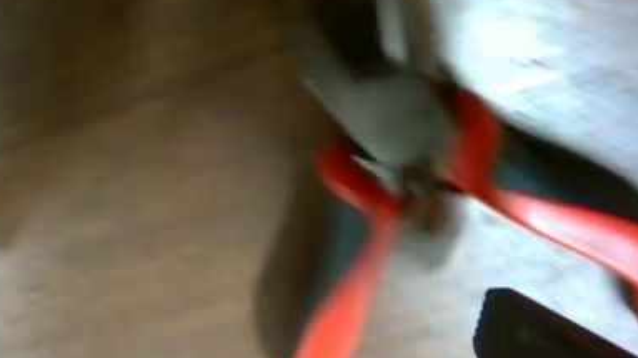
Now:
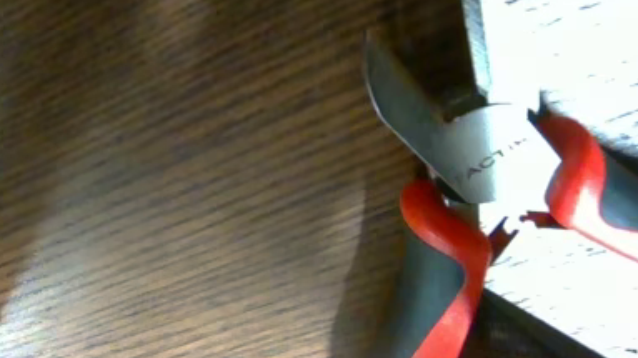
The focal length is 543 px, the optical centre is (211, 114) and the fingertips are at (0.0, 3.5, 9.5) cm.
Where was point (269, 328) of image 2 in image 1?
[200, 281]
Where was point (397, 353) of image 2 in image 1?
[309, 301]
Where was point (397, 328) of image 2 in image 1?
[312, 282]
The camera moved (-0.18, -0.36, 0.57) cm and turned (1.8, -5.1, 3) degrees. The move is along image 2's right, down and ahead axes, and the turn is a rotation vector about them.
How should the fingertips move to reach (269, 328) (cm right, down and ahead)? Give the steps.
In image 1: (200, 281)
Lens distortion: small
With the camera's turn undone = (200, 281) rotated by (-1.8, 5.1, -3) degrees = (258, 299)
Parallax in y = 299 - 328 = -29 px
Pixels from centre = 299 - 114 = 185 px
Depth = (focal length × move down - pixels from centre × move ahead) / parallax = (543 × (-0.36) - 185 × 0.57) / (-29) = (-195.48 - 105.45) / (-29) = -300.93 / (-29) = 10.4 cm
Right of the camera = (x - centre x) × depth / focal length = (269 - 211) × 10.4 / 543 = 1.1 cm
Down from the camera = (y - centre y) × depth / focal length = (328 - 114) × 10.4 / 543 = 4.1 cm
From the fingertips = (right, down, depth) - fingertips = (1.1, 4.1, 10.4) - (0.0, 3.5, 9.5) = (1.1, 0.6, 0.9) cm
Between the fingers? maybe
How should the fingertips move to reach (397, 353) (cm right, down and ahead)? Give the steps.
In image 1: (309, 301)
Lens distortion: small, but the point shifts too little to triangulate reliably
Depth ≈ 8.7 cm
Right of the camera = (x - centre x) × depth / focal length = (397 - 211) × 8.7 / 543 = 3.0 cm
Down from the camera = (y - centre y) × depth / focal length = (353 - 114) × 8.7 / 543 = 3.8 cm
From the fingertips = (right, down, depth) - fingertips = (3.0, 3.8, 8.7) - (0.0, 3.5, 9.5) = (3.0, 0.3, -0.8) cm
Between the fingers? maybe
